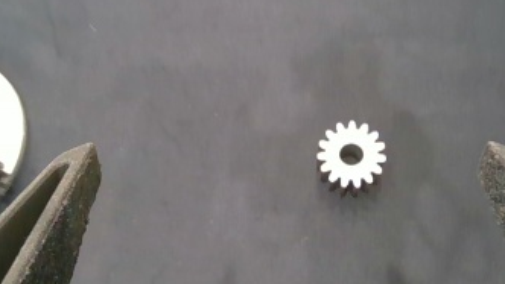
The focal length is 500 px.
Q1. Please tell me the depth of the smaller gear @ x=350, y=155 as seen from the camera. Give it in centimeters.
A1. 33.1

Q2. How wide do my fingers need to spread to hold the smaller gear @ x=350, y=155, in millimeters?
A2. 41

